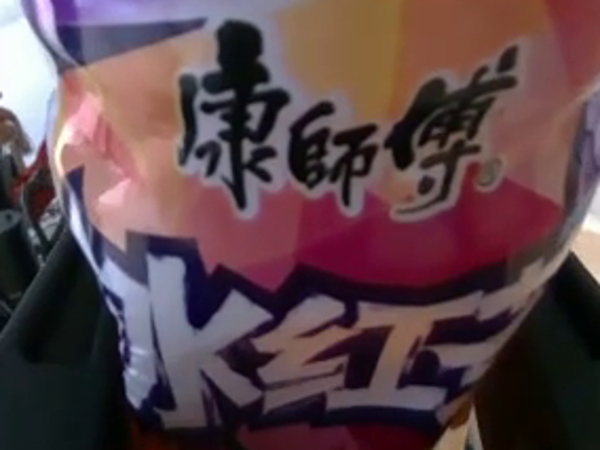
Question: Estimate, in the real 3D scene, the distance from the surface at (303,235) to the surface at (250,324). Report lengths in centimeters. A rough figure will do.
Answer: 1 cm

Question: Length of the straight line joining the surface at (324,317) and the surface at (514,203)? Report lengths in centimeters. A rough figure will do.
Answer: 2 cm

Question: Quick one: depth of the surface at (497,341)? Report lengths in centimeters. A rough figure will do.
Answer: 8 cm

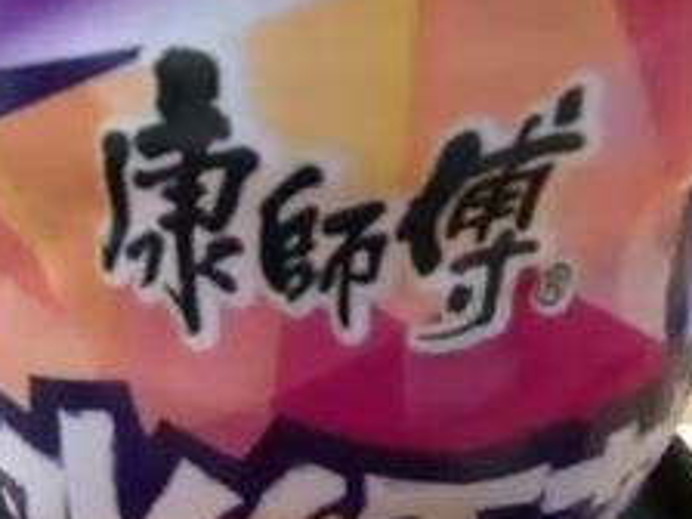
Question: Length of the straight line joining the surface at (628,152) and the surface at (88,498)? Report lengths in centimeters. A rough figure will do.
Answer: 4 cm

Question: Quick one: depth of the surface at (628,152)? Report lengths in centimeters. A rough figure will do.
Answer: 6 cm

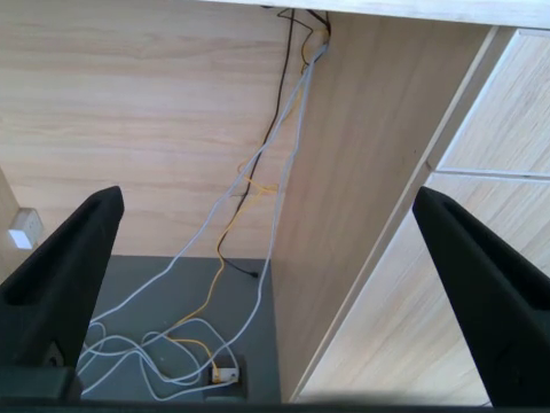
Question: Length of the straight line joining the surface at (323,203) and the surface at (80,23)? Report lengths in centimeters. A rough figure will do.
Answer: 57 cm

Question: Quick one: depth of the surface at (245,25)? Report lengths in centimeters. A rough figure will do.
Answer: 75 cm

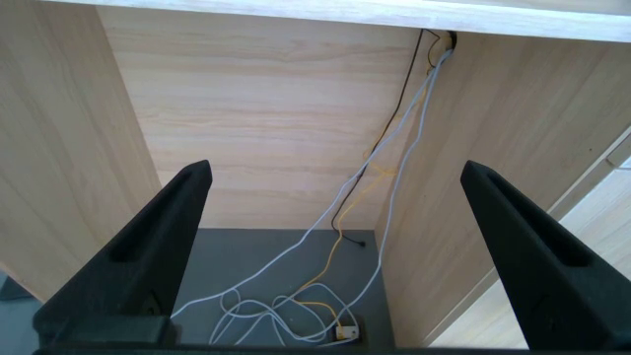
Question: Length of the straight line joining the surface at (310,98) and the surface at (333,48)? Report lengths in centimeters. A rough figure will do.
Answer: 14 cm

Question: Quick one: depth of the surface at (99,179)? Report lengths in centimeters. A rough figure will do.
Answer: 70 cm

